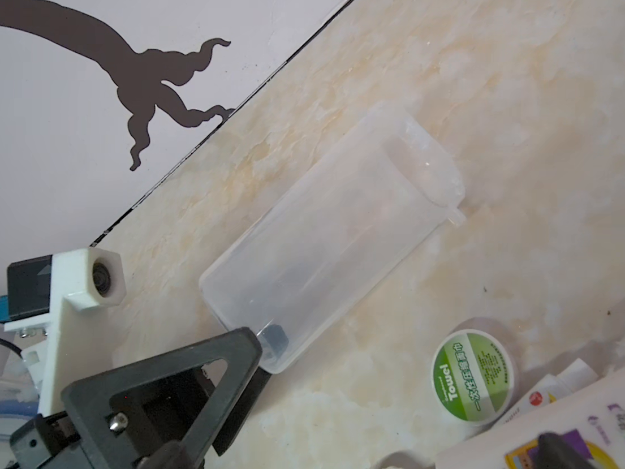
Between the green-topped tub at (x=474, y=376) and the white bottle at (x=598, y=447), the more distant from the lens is the green-topped tub.
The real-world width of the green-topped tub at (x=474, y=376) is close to 2 in.
